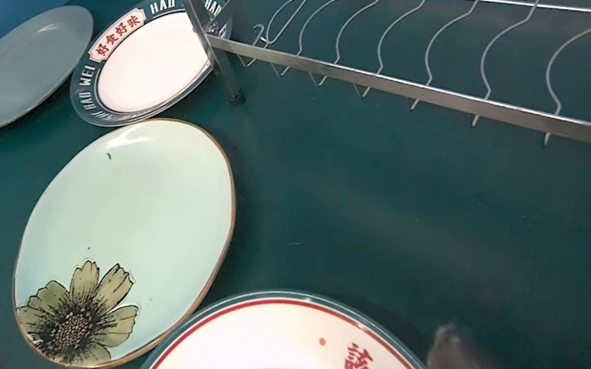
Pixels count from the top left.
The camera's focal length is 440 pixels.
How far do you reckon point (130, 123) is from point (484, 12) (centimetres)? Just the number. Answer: 32.7
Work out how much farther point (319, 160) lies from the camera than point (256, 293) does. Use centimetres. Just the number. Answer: 6.4
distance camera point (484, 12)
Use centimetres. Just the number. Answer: 38.1
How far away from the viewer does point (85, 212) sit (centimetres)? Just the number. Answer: 37.7
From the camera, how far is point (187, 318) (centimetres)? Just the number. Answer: 29.0
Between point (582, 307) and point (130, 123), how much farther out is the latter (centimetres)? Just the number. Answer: 14.4
